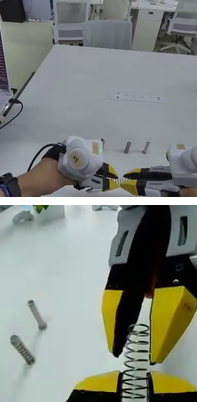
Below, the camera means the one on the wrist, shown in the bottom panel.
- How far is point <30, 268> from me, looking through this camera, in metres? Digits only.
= 0.489
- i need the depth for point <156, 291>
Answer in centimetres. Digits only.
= 11.6
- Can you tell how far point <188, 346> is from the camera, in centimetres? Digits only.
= 25.3
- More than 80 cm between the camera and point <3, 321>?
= no
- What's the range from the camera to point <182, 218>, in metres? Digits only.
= 0.117
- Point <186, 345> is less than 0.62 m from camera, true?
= yes
